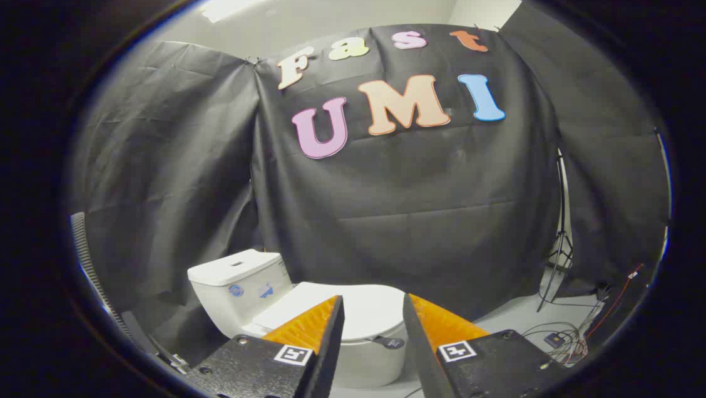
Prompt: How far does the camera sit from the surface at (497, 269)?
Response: 60 cm

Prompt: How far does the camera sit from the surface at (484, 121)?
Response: 62 cm

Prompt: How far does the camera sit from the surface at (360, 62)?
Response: 81 cm

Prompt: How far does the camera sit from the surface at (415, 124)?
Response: 72 cm

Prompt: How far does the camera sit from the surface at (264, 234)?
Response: 90 cm

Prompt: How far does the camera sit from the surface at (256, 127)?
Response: 97 cm

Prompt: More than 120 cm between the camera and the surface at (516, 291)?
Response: no

